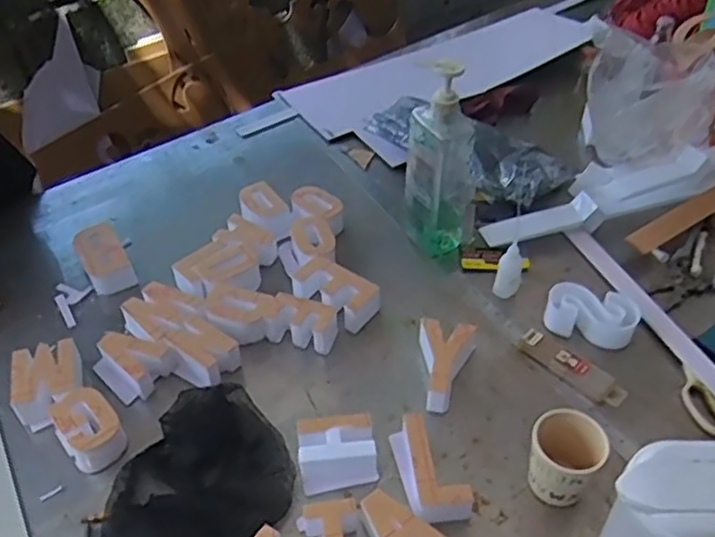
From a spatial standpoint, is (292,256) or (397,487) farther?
(292,256)

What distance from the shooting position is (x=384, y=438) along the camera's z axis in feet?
2.600

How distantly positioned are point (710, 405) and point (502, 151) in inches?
21.04

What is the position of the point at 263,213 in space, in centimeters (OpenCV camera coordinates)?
(-14.4, -8.4, 104.3)

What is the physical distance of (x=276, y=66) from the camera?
2255mm

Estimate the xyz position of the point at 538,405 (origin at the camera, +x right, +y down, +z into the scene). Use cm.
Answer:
(21.9, 16.6, 82.3)

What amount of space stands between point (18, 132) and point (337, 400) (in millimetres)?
1359

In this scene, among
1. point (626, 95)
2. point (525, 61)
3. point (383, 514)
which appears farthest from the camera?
point (525, 61)

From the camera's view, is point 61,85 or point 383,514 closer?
point 383,514

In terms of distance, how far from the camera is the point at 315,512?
684 mm

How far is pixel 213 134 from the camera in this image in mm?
1288

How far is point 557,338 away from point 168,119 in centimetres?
148.8

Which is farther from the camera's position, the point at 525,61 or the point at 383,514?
the point at 525,61

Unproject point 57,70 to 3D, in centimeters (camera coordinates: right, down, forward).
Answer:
(-78.6, -51.9, 178.9)

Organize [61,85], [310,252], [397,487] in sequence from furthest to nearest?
[61,85] → [310,252] → [397,487]

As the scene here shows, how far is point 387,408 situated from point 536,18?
1212 mm

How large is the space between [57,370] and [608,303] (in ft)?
2.301

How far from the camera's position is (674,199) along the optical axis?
41.61 inches

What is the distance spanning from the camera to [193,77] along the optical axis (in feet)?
6.729

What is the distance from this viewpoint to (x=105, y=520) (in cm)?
71.1

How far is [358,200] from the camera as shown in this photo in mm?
1140

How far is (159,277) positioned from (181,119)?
1.155m

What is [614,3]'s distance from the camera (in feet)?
5.575
